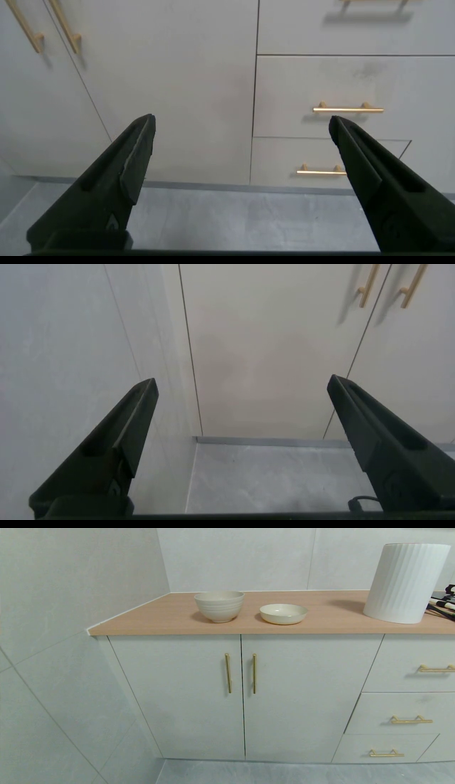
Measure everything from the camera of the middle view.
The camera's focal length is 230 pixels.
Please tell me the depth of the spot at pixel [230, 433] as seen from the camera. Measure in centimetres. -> The camera is 75.5 centimetres from the spot at pixel [230, 433].
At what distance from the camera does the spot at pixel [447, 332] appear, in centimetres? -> It's about 50.2 centimetres away.
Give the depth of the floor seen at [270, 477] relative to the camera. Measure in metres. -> Its depth is about 0.788 metres.
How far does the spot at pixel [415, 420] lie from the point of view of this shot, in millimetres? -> The spot at pixel [415, 420] sits about 683 millimetres away.
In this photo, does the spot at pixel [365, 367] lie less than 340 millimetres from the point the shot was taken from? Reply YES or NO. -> NO
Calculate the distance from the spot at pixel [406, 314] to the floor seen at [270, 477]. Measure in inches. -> Roughly 23.4 inches.
